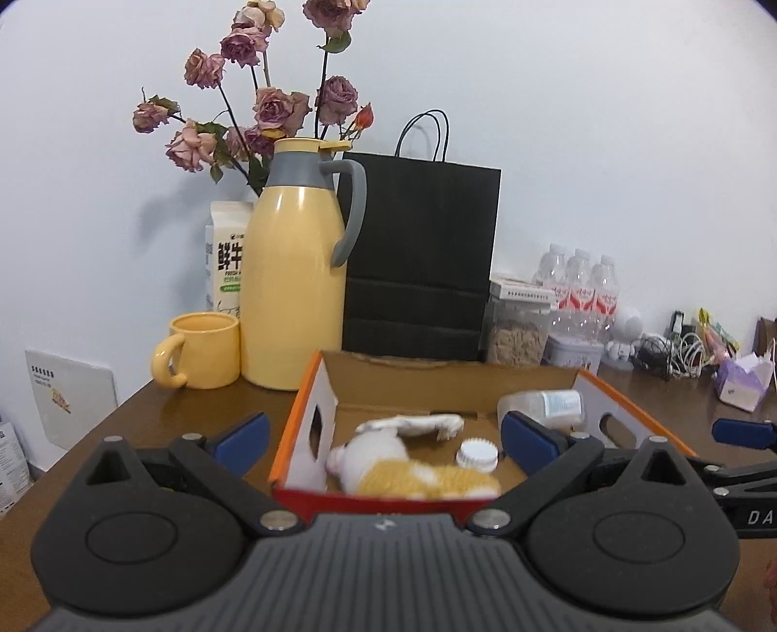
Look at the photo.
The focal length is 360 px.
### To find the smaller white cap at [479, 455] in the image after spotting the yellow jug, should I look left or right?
Right

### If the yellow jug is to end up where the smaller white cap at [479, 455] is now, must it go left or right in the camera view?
Right

